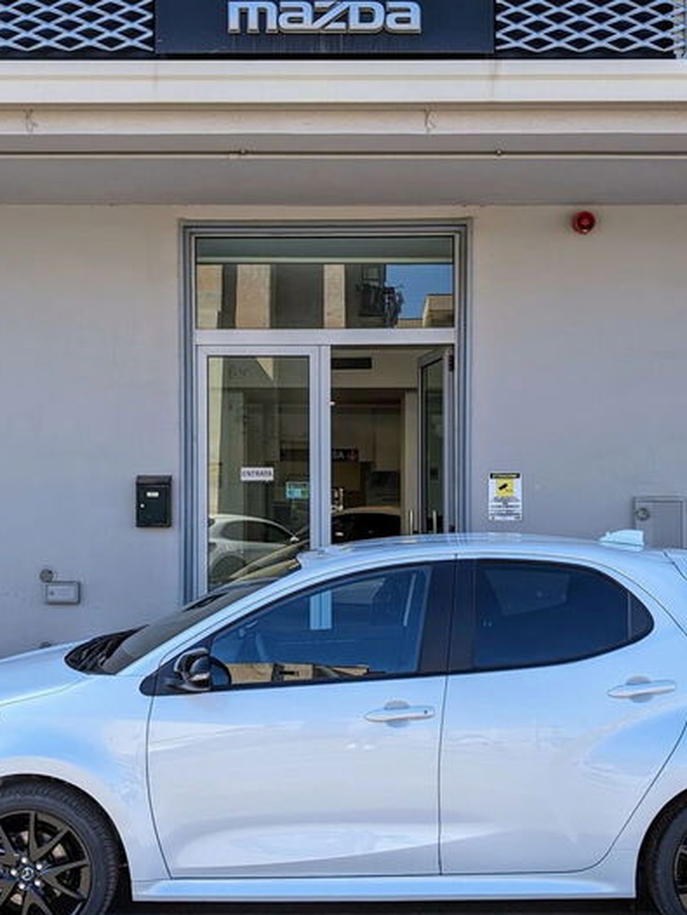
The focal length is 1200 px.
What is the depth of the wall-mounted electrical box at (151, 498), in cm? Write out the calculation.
Opposite edges: (153, 474), (153, 529)
Real size ~ 35.5 cm
Size in the image = 529 - 474 = 55 px
Distance from the camera = focal length * real size / size in the image = 1200 * 35.5 / 55 = 774.5 cm
